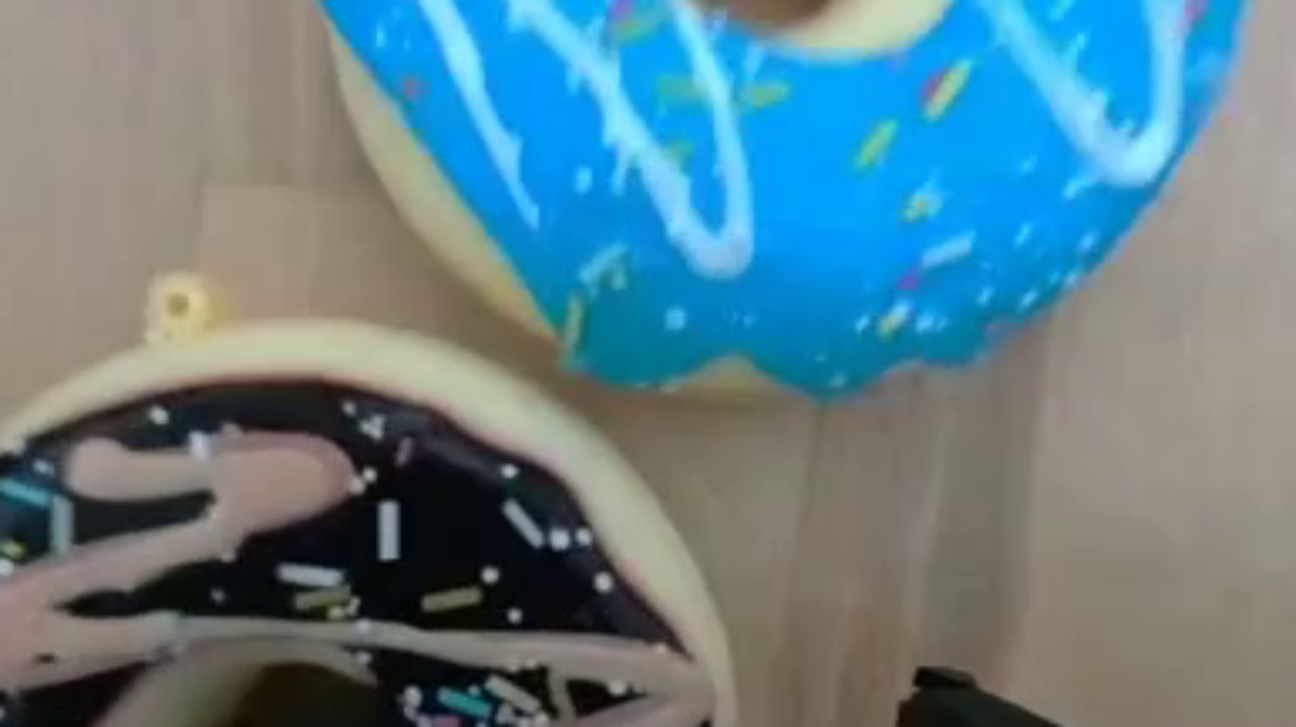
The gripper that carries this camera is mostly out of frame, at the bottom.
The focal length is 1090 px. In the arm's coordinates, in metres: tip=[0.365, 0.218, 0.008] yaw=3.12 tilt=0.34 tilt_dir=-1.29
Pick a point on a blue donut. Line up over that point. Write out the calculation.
Blue donut: pixel (819, 227)
Spot straight below the gripper: (650, 709)
Offset right in the picture ≈ 0.013 m
Offset up in the picture ≈ 0.043 m
Picture right, in the arm's axes = (cos(yaw), sin(yaw)) = (cos(3.12), sin(3.12)) = (-1.000, 0.022)
Picture up, in the arm's axes = (-sin(yaw), cos(yaw)) = (-0.022, -1.000)
Move = offset right * picture right + offset up * picture up = 0.013 * (-1.000, 0.022) + 0.043 * (-0.022, -1.000) = (-0.014, -0.043) m
Target = tip + move = (0.365, 0.218) + (-0.014, -0.043) = (0.351, 0.175) m
Length of the move = sqrt((-0.014)^2 + (-0.043)^2) = 0.045 m
Lined up already (within 0.02 m)? 0.045 >= 0.02, so no
